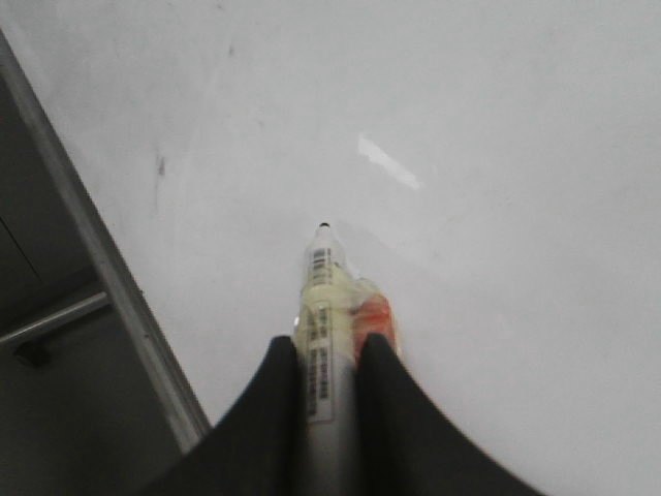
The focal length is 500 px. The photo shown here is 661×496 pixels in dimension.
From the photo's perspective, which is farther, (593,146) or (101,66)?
(101,66)

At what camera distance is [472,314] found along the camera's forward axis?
17.2cm

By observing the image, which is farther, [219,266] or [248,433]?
[219,266]

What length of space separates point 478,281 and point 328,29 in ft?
0.43

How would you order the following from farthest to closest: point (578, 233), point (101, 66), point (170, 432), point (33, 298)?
point (33, 298) → point (101, 66) → point (170, 432) → point (578, 233)

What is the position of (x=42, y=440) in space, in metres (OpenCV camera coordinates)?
(-0.629, 0.438, 1.099)

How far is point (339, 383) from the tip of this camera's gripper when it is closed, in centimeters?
2.4

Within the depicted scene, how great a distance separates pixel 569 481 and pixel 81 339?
130.1 cm

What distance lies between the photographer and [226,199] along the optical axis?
249mm

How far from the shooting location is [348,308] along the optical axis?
11.5 centimetres

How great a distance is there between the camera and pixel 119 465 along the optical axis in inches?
41.87

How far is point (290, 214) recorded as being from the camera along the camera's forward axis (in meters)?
0.22

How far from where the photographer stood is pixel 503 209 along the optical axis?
17.1cm

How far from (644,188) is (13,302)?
4.399ft

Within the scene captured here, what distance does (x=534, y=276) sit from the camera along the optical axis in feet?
0.53

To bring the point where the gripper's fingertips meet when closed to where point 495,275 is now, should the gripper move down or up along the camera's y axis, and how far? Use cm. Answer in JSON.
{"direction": "up", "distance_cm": 1.9}

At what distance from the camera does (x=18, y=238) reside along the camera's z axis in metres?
1.05

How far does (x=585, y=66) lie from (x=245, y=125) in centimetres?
15.0

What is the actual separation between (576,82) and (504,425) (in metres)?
0.11

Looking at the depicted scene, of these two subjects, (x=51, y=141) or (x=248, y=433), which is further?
(x=51, y=141)

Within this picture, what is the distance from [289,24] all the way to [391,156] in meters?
0.09

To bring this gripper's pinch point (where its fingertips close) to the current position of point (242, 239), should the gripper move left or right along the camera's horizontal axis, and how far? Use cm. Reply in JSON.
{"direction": "left", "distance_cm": 4.5}

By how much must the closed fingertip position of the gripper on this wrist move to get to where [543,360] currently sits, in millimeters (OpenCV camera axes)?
(64, 6, 41)

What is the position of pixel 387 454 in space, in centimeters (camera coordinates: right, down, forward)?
(0.7, 3.0, 7.1)

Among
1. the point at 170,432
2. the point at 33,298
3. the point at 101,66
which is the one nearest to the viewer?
the point at 170,432

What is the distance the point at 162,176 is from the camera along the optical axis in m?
0.28

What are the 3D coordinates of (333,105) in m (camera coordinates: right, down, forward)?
(-0.001, -0.057, 0.219)
